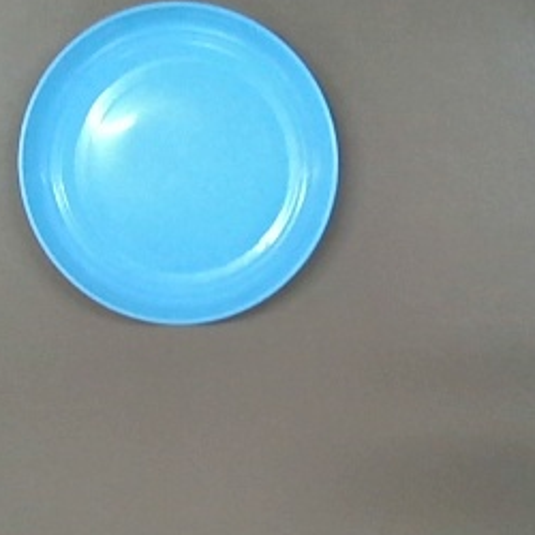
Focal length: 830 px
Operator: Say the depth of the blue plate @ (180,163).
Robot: 53.2 cm.
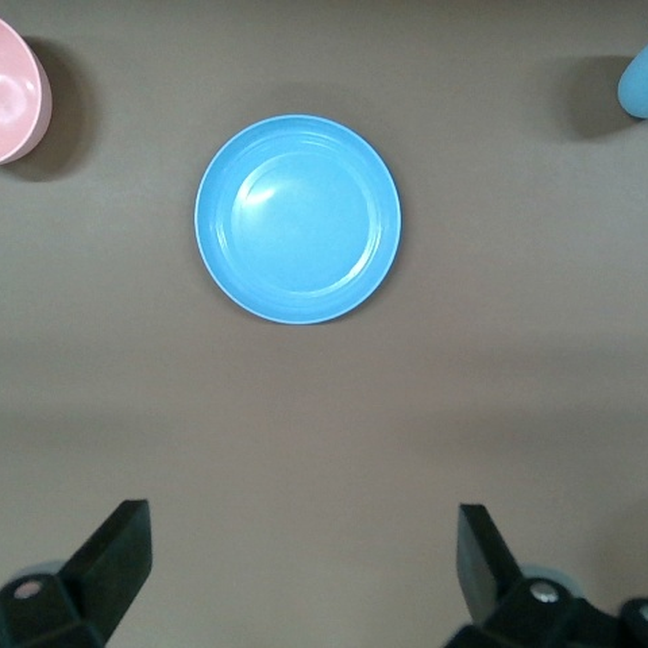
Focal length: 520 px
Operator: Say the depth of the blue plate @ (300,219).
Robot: 52.0 cm.
